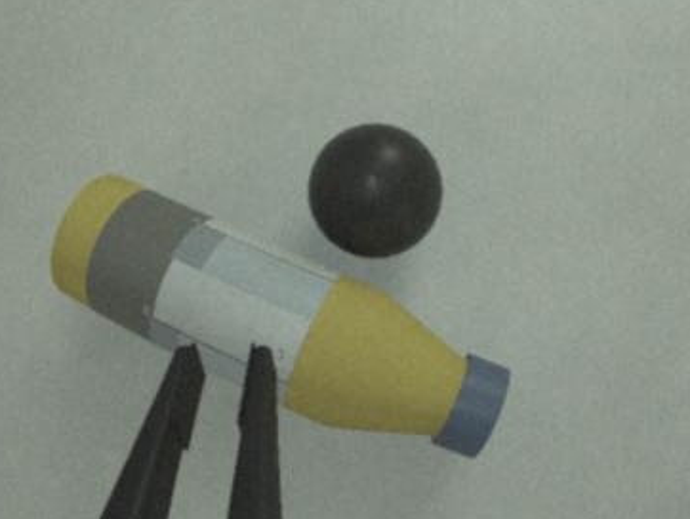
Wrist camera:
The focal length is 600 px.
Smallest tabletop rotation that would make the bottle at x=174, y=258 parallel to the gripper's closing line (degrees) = 25
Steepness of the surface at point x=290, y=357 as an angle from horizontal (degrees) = 14
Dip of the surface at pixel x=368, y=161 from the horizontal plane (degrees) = 11
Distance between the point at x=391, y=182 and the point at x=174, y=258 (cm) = 6.6
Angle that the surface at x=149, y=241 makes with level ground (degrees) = 20
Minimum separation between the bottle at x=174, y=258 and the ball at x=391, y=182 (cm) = 0.7
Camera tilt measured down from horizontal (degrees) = 81
